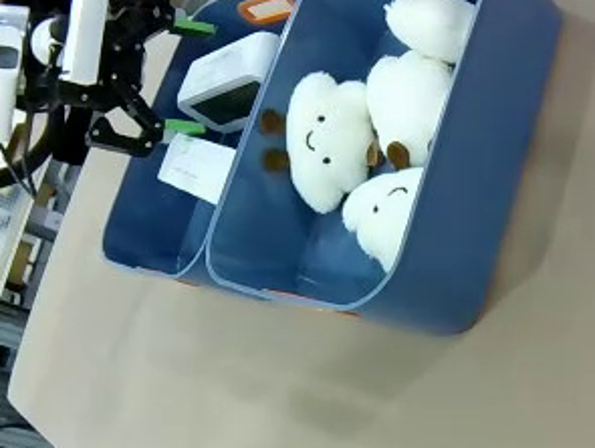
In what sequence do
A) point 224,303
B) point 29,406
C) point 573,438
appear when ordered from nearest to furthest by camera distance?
point 573,438 < point 224,303 < point 29,406

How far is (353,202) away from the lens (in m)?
0.497

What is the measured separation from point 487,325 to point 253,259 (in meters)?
0.194

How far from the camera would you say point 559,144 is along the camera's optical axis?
45.2 cm

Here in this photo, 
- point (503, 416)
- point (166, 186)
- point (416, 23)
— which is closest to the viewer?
point (503, 416)

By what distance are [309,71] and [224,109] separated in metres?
0.143

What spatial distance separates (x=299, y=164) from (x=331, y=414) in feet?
0.607

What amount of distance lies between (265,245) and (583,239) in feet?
0.810

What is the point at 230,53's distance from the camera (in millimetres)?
663

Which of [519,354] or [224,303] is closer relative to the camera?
[519,354]

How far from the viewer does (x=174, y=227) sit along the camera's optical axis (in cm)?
73.7

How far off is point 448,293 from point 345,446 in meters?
0.146

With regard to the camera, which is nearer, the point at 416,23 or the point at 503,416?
the point at 503,416

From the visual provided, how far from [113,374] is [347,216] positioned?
1.342ft

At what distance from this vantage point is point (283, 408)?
555 mm

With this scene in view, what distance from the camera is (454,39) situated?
488mm

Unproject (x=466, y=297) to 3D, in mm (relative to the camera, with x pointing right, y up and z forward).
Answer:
(102, -44, 433)

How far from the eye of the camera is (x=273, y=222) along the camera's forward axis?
56.6 centimetres

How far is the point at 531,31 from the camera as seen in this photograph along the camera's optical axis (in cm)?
45.2

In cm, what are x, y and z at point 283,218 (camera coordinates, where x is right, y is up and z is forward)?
(-1.1, 0.4, 57.2)

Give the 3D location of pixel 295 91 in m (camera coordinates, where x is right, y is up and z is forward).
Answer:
(-0.002, 0.103, 0.565)

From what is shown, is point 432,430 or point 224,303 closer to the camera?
point 432,430

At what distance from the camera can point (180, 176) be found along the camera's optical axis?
0.638 metres
